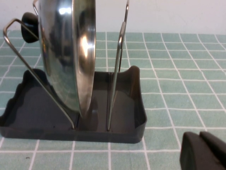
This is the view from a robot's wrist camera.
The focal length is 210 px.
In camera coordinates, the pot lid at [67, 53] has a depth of 0.196 meters.
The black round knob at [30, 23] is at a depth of 0.250 meters.
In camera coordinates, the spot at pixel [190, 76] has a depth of 0.452 meters.
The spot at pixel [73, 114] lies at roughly 0.344 meters from the camera.
